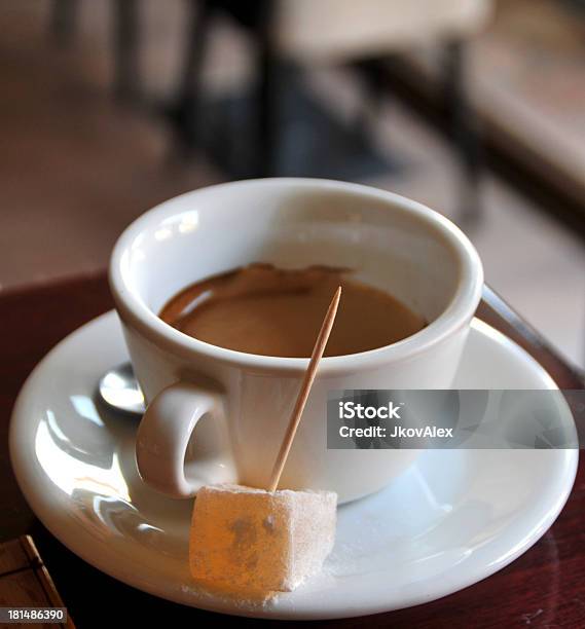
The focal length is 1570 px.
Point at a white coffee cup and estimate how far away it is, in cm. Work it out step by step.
Position in the image: (255, 389)
Edge pixels: (138, 432), (455, 228)
Size in pixels = √((455 - 138)² + (432 - 228)²) = 377 px
Actual size ≈ 8.7 cm
Distance from the camera = focal length × actual size / size in pixels = 1570 × 8.7 / 377 = 36.2 cm
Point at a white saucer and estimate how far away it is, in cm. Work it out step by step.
Position in the image: (372, 530)
Edge pixels: (14, 469), (553, 518)
Size in pixels = √((553 - 14)² + (518 - 469)²) = 541 px
Actual size ≈ 12.3 cm
Distance from the camera = focal length × actual size / size in pixels = 1570 × 12.3 / 541 = 35.7 cm
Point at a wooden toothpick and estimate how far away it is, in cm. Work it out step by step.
Position in the image: (305, 390)
Edge pixels: (270, 490), (340, 287)
Size in pixels = √((340 - 270)² + (490 - 287)²) = 215 px
Actual size ≈ 4.7 cm
Distance from the camera = focal length × actual size / size in pixels = 1570 × 4.7 / 215 = 34.3 cm
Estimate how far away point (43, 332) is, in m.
0.436
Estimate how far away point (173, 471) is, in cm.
33.6
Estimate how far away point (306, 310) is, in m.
0.399
